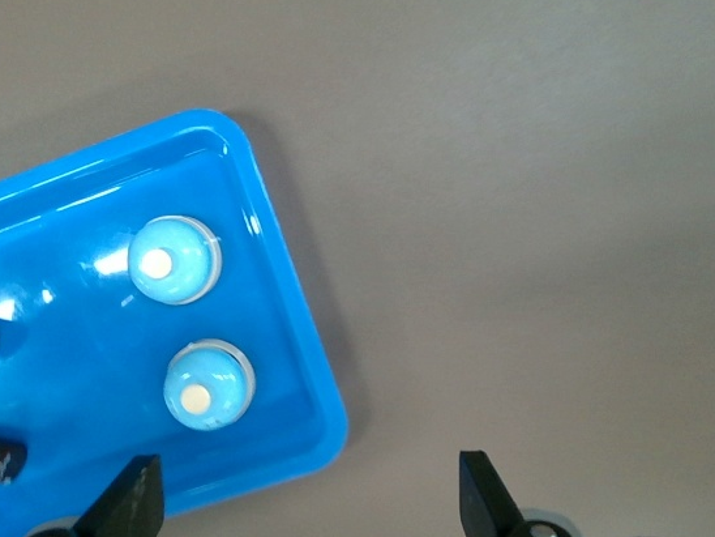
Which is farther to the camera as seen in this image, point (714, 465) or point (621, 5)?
point (714, 465)

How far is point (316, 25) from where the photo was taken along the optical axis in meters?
0.355

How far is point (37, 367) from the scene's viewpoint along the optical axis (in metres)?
0.373

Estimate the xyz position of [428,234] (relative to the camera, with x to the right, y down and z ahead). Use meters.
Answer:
(0.051, -0.024, 0.365)

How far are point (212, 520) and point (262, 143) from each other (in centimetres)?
29.1

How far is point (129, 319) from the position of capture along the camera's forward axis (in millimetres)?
370

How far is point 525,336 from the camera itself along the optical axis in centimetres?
36.9

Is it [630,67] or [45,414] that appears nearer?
[630,67]

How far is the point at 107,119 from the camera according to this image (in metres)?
0.362

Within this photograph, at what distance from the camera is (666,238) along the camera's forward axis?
1.185 feet

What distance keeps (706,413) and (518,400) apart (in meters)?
0.137

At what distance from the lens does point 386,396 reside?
375 millimetres

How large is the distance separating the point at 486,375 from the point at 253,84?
0.883ft

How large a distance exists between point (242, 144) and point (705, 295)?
34.1 cm

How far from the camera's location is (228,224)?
0.363 meters

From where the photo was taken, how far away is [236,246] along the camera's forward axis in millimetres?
365

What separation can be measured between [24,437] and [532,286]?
402mm

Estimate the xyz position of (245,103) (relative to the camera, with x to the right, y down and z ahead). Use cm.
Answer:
(-8.0, -11.7, 36.0)

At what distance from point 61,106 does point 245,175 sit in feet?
0.517

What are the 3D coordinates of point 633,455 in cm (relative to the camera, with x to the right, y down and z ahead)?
(20.5, 13.9, 37.6)
